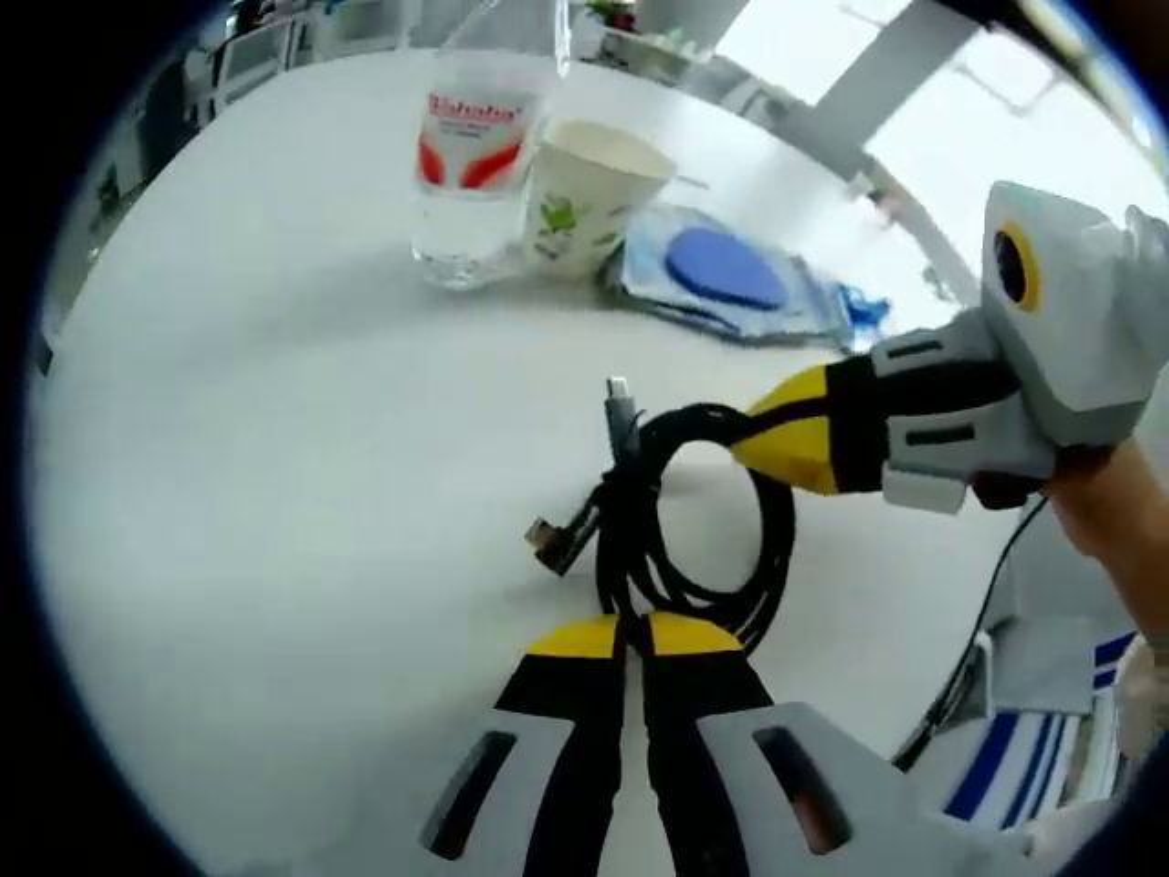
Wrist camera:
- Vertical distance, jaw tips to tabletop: 1.2 inches.
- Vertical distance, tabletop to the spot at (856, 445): 3.4 inches.
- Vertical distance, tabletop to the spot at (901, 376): 4.1 inches.
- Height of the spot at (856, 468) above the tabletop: 3.2 inches.
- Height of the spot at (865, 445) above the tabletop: 3.5 inches.
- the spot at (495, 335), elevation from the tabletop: 0.0 inches.
